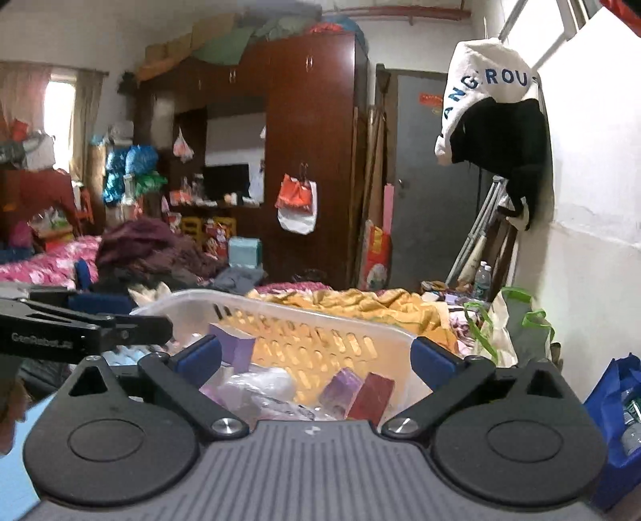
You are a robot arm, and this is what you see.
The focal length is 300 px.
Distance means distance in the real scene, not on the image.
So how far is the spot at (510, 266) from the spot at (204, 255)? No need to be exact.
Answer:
66 in
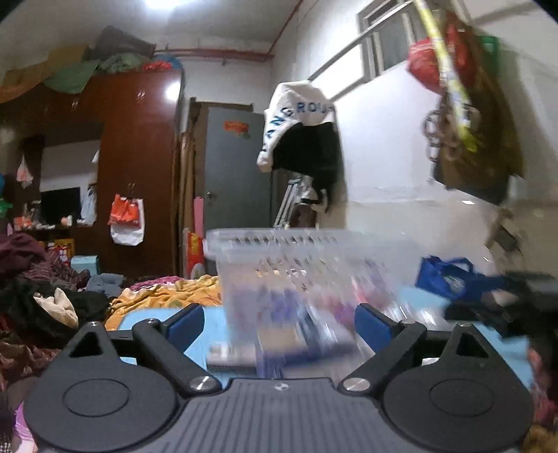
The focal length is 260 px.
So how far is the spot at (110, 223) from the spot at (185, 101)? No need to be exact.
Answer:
66 in
